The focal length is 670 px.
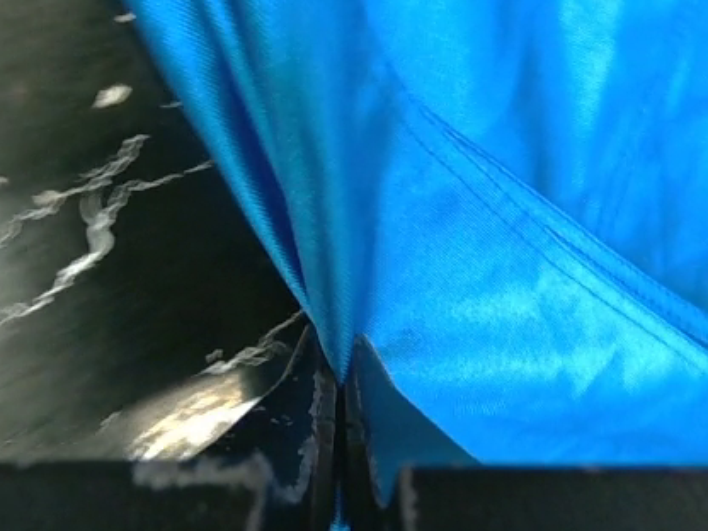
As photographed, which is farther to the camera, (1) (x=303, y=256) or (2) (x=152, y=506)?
(1) (x=303, y=256)

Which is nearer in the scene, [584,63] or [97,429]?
[97,429]

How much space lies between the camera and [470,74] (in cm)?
15.5

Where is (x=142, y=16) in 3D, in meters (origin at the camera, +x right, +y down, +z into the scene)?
(-0.040, -0.047, 0.125)

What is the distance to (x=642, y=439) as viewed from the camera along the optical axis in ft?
0.67

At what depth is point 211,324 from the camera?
5.80 inches

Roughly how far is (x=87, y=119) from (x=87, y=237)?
2.3 cm

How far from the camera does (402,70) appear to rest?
0.489ft

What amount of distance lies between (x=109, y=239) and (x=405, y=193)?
6.6 cm

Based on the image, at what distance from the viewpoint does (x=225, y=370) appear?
0.497ft

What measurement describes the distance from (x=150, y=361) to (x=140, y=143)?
47 mm

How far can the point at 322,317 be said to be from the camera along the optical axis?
0.15 m

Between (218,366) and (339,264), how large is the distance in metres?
0.04

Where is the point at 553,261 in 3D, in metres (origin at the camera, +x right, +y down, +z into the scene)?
(0.053, -0.001, 0.176)

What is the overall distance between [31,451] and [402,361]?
8.5 cm

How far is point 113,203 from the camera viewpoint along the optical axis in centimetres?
13.2

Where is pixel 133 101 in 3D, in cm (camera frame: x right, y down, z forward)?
(-4.3, -3.2, 12.8)

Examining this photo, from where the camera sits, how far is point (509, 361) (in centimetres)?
17.5

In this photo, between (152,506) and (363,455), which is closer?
(152,506)

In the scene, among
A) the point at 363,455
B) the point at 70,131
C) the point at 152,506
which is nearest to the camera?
the point at 152,506

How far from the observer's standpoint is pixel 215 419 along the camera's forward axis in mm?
154

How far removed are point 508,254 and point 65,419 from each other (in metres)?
0.11

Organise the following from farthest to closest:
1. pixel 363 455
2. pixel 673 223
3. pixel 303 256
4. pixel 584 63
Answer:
pixel 673 223
pixel 584 63
pixel 303 256
pixel 363 455
